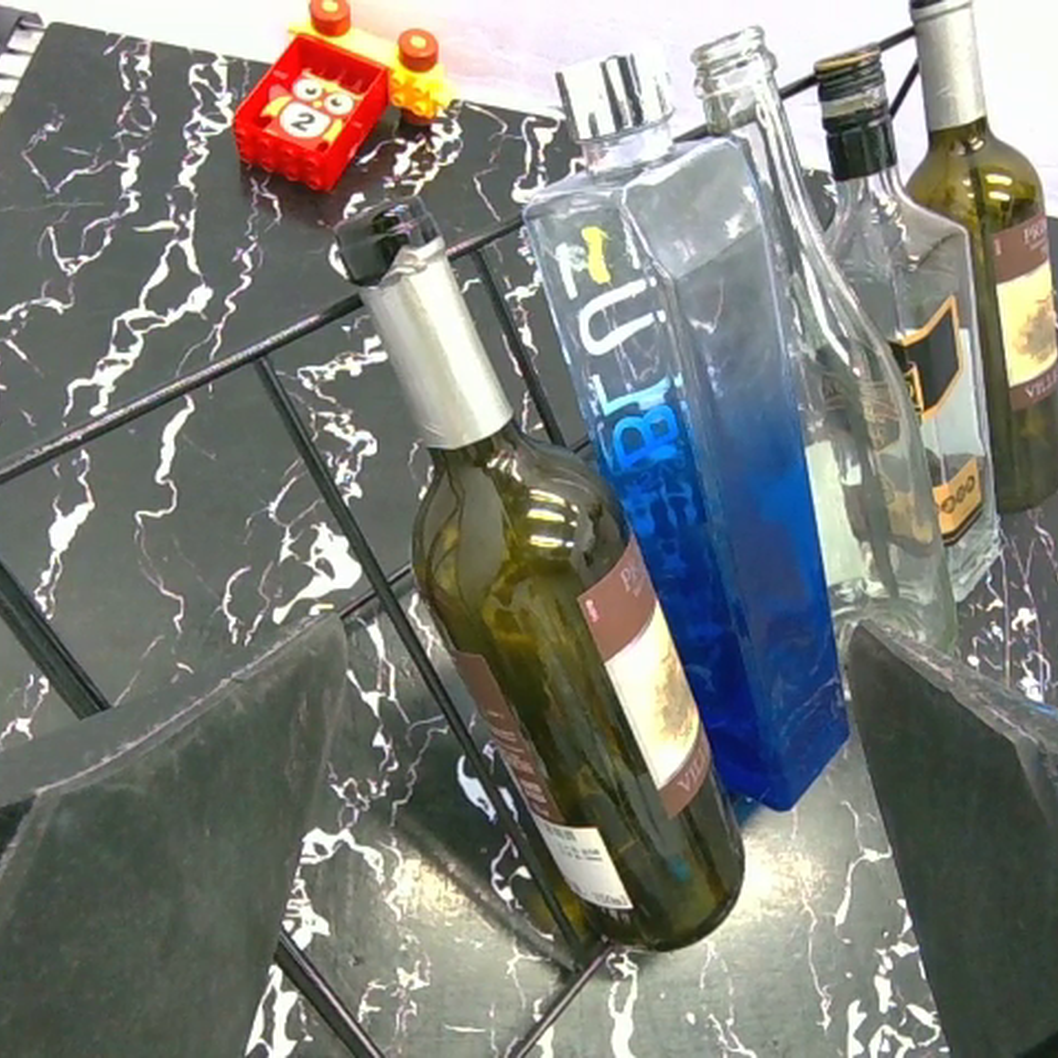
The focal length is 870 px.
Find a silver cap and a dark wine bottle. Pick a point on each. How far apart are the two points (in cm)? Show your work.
Silver cap: at (616, 93), depth: about 25.7 cm
Dark wine bottle: at (973, 177), depth: about 43.8 cm
Difference across the image: about 19.1 cm
Depth difference = 43.8 - 25.7 = 18.1 cm
Total distance = sqrt(difference across the image^2 + depth difference^2) = sqrt(19.1^2 + 18.1^2) = 26.3 cm
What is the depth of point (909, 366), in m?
0.402
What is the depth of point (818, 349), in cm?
36.2
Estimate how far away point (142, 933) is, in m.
0.085
